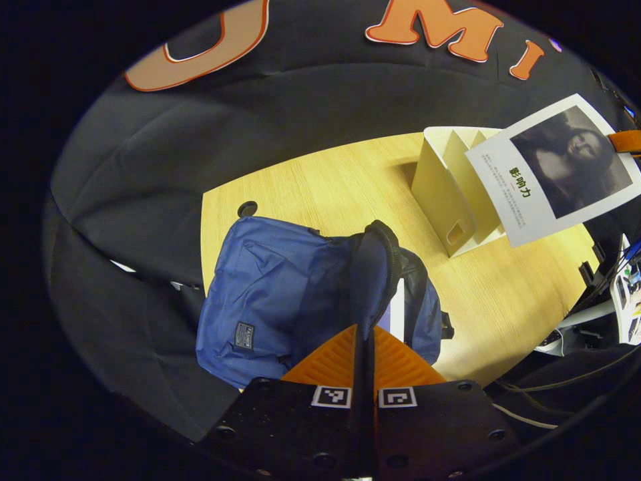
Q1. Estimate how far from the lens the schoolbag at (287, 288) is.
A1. 31.4 cm

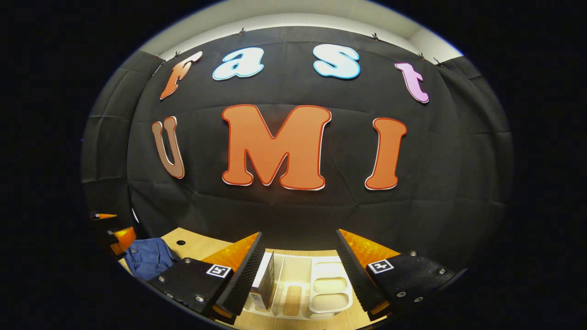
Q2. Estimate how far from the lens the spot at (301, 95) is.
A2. 40.9 cm

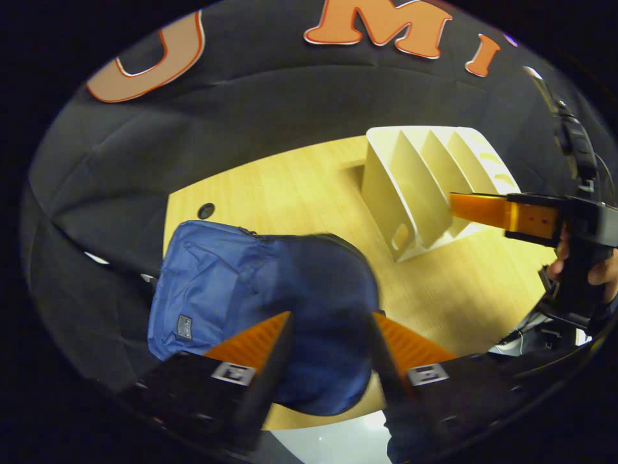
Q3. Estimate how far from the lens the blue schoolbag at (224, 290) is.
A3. 30.2 cm

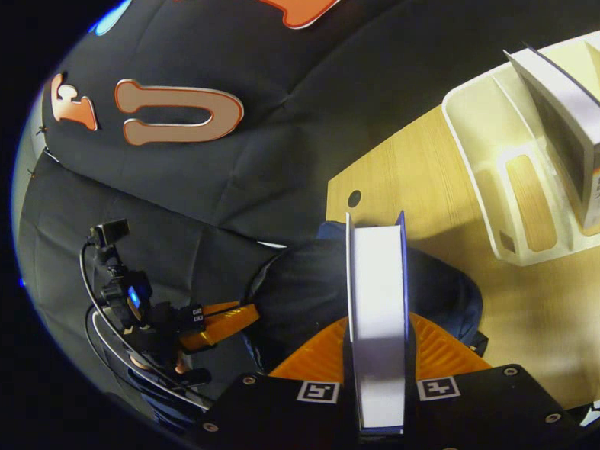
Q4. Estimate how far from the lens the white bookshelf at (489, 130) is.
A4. 25.4 cm

